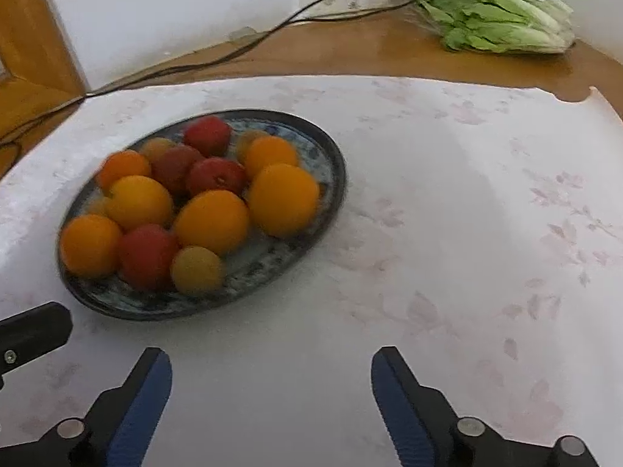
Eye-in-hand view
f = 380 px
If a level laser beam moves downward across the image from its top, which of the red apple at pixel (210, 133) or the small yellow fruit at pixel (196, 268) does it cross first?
The red apple
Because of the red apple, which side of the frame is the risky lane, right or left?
Left
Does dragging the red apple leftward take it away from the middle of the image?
Yes
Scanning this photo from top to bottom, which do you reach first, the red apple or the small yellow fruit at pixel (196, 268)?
The red apple
